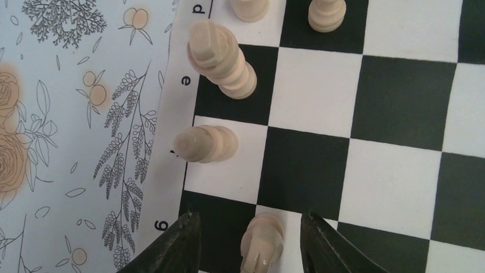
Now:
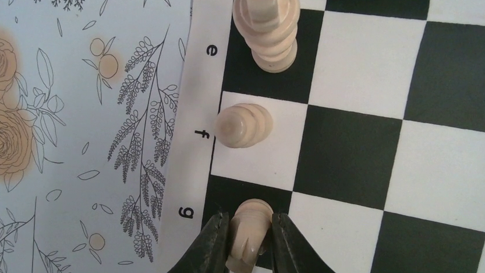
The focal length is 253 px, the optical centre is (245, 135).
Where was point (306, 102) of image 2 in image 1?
[266, 124]
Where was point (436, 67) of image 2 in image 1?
[375, 92]
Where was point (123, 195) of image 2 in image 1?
[106, 210]
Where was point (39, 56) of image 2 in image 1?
[38, 87]
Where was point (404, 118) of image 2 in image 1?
[351, 136]
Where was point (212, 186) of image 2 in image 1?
[185, 201]
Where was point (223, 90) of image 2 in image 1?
[195, 114]
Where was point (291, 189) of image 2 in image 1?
[255, 203]
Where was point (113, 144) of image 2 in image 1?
[99, 164]
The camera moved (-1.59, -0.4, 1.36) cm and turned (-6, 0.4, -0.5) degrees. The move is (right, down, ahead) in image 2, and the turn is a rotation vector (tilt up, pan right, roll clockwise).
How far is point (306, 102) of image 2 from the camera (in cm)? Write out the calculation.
Match in image 1: (266, 124)
Lens distortion: small
With the camera's turn undone = (266, 124) rotated by (6, -0.4, 0.5) degrees = (265, 97)
Shift in x = 265 - 306 = -41 px
Pixels from centre = 265 - 245 = 20 px
Depth = (focal length * move right - pixels from centre * move ahead) / shift = (253 * (-1.59) - 20 * 1.36) / (-41) = (-402.27 - 27.2) / (-41) = -429.47 / (-41) = 10.5 cm
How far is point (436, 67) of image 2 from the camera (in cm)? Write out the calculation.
Match in image 1: (375, 92)
Lens distortion: small
With the camera's turn undone = (375, 92) rotated by (6, -0.4, 0.5) degrees = (376, 66)
Shift in x = 376 - 436 = -60 px
Pixels from centre = 376 - 245 = 131 px
Depth = (focal length * move right - pixels from centre * move ahead) / shift = (253 * (-1.59) - 131 * 1.36) / (-60) = (-402.27 - 178.16) / (-60) = -580.43 / (-60) = 9.7 cm
